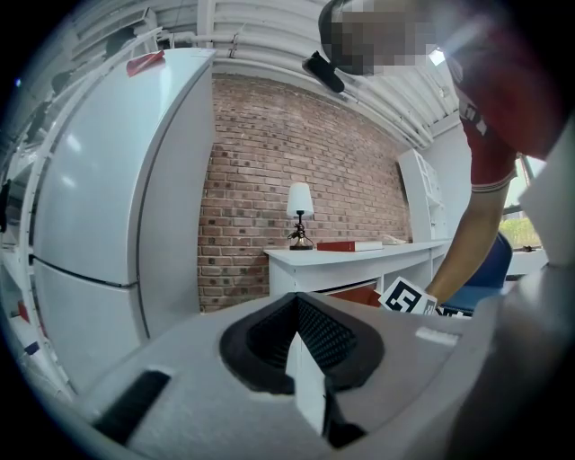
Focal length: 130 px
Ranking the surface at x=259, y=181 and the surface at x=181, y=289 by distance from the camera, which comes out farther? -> The surface at x=259, y=181.
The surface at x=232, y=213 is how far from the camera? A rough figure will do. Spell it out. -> Eighty centimetres.
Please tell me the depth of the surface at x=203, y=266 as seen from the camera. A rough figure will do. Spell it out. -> Seventy centimetres.
